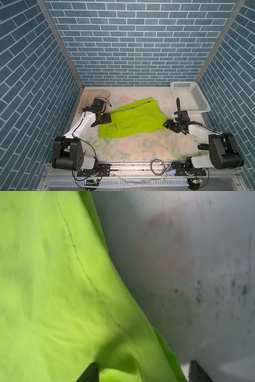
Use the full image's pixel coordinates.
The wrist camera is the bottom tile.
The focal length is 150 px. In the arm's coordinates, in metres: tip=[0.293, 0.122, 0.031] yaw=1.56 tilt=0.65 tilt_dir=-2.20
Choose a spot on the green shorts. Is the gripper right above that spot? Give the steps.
Green shorts: pixel (28, 282)
Spot straight below the gripper: (139, 368)
Error right in the image: about -0.101 m
Error up in the image: about 0.047 m
Image right, in the arm's axes = (cos(yaw), sin(yaw)) = (cos(1.56), sin(1.56)) = (0.011, 1.000)
Image up, in the arm's axes = (-sin(yaw), cos(yaw)) = (-1.000, 0.011)
Move = error right * image right + error up * image up = -0.101 * (0.011, 1.000) + 0.047 * (-1.000, 0.011) = (-0.048, -0.100) m
Target = tip + move = (0.293, 0.122) + (-0.048, -0.100) = (0.245, 0.022) m
Length of the move = sqrt((-0.048)^2 + (-0.100)^2) = 0.111 m
Lined up (within 0.02 m)? 0.111 >= 0.02, so no
